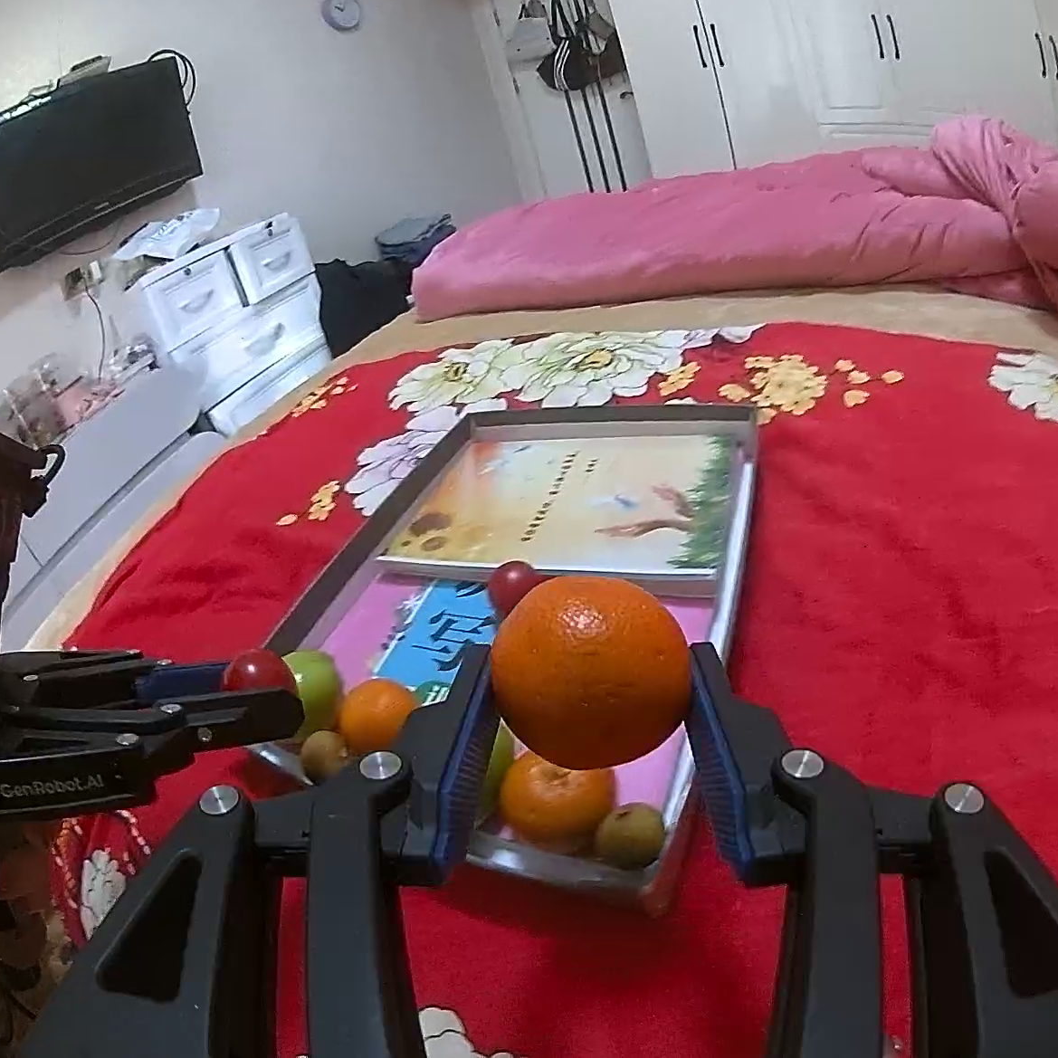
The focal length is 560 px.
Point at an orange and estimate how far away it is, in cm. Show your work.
Pixel: (587, 659)
Endpoints: (493, 679), (688, 664)
Size in the image = sqrt((688 - 493)**2 + (679 - 664)**2) = 196 px
Real size ~ 3.8 cm
Distance from the camera = focal length * real size / size in the image = 560 * 3.8 / 196 = 10.9 cm
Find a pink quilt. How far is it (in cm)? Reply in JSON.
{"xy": [1005, 194], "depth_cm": 46.2}
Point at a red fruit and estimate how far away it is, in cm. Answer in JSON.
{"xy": [255, 667], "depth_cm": 17.2}
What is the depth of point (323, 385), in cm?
68.3
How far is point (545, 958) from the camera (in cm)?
14.6
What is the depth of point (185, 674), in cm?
16.3
